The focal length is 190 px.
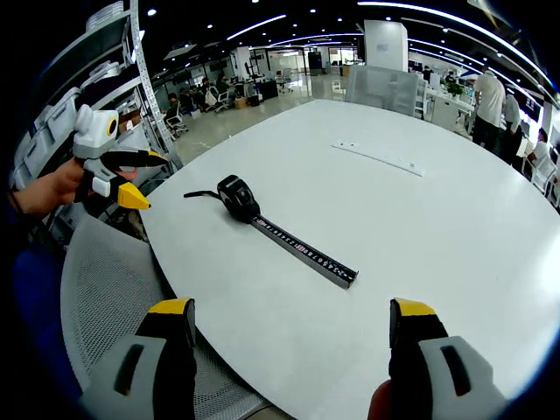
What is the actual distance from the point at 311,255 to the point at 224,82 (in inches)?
227.13

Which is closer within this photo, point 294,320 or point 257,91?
point 294,320

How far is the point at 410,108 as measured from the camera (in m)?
0.800

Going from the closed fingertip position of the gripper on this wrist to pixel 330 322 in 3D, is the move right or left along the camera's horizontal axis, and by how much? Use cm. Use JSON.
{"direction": "right", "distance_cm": 5.7}

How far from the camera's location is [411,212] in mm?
328

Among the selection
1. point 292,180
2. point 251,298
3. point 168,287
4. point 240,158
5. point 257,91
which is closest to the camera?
point 251,298

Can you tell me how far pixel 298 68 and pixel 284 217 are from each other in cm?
654.3

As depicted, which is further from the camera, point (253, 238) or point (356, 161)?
point (356, 161)

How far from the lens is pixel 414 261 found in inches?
10.17

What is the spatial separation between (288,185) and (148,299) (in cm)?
39.1

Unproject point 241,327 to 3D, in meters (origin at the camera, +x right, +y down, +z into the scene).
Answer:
(-0.068, 0.168, 0.234)

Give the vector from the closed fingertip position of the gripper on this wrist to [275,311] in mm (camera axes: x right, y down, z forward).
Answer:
(-21, 80, 122)

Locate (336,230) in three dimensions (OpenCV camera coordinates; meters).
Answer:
(0.091, 0.029, 0.331)

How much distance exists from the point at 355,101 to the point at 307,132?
0.664 m

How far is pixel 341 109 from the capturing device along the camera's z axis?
32.94 inches

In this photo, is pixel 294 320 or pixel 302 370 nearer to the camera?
pixel 302 370

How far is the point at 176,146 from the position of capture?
3.265m

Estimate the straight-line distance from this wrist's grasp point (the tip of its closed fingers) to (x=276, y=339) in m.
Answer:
0.146

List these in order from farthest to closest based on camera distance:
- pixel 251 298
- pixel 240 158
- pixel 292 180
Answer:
pixel 240 158, pixel 292 180, pixel 251 298

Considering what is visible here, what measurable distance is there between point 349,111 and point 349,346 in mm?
957

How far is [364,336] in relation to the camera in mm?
199

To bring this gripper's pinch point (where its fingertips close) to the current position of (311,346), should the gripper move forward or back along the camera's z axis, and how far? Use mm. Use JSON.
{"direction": "forward", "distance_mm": 79}

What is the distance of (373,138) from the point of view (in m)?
0.565

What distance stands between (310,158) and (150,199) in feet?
1.838

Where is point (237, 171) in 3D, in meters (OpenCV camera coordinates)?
(-0.146, -0.129, 0.526)

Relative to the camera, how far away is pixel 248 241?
345mm

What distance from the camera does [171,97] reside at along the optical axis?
10.812 ft
